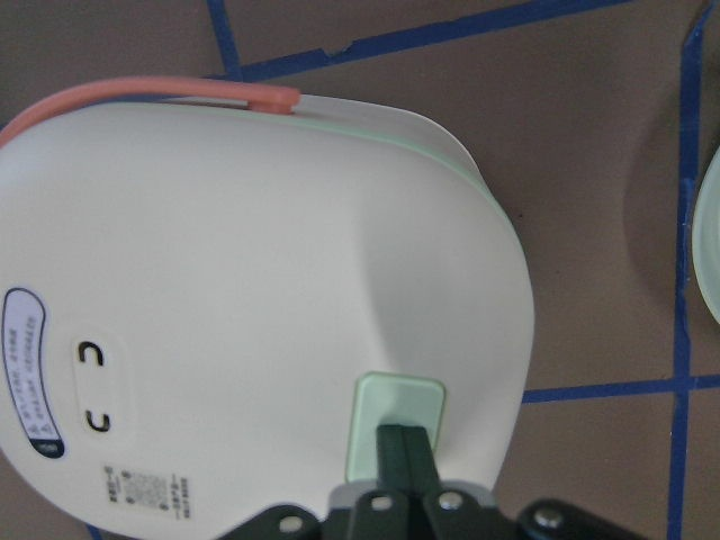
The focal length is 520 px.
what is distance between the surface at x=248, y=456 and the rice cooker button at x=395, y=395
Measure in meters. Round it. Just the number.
0.05
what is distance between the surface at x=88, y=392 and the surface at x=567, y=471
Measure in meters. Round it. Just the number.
0.33
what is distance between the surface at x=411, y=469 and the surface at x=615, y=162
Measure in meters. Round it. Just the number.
0.23
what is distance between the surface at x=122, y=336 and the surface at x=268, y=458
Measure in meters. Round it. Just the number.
0.06
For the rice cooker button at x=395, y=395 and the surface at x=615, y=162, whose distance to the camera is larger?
surface at x=615, y=162
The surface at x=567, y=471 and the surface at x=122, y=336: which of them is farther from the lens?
surface at x=567, y=471
